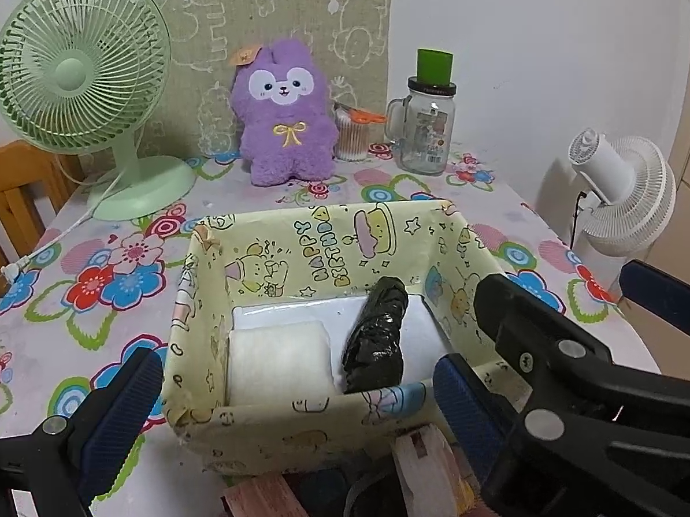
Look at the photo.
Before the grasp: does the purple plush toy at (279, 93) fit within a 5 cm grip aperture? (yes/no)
no
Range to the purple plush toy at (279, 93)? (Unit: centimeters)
Approximately 45.2 cm.
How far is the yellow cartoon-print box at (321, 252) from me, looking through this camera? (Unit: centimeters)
Maybe 27.0 cm.
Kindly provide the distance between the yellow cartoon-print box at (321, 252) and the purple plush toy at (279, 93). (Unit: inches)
11.3 in
